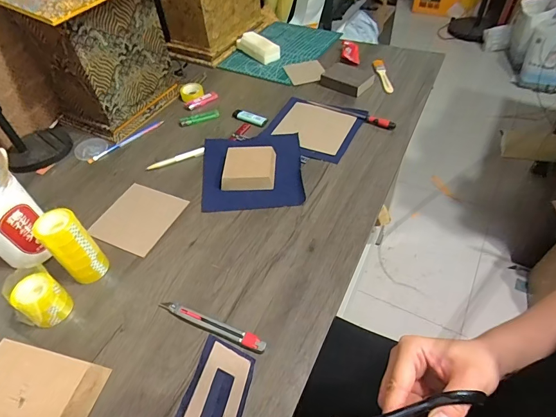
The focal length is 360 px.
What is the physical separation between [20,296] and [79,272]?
7.3 centimetres

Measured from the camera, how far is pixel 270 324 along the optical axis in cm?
46.1

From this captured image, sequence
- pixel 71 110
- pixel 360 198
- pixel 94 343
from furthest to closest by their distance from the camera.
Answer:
1. pixel 71 110
2. pixel 360 198
3. pixel 94 343

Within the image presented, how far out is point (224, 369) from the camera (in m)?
0.271

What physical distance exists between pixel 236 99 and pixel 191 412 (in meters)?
0.699

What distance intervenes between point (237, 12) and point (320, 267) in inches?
29.90

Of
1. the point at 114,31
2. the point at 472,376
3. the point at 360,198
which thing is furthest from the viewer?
the point at 114,31

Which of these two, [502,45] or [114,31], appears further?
[502,45]

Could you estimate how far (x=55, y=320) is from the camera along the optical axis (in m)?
0.473

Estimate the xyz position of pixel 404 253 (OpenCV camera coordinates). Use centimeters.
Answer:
(48.3, 17.2, 138.9)

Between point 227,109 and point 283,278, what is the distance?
0.429 metres

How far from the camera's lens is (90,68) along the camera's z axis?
2.137ft

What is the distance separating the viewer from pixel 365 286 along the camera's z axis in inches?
50.49

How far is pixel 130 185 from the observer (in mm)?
660

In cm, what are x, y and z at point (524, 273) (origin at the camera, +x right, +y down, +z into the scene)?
(87.0, 23.1, 128.8)

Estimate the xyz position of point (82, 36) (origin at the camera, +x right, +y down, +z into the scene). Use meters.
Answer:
(-0.333, -0.292, 0.621)

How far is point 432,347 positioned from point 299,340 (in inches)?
6.75

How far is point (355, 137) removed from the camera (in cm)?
70.8

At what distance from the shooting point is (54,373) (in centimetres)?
39.7

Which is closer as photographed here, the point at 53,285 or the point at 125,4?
the point at 53,285

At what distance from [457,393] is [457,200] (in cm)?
147.3

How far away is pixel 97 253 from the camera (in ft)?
1.696

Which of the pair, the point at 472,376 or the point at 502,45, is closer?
the point at 472,376
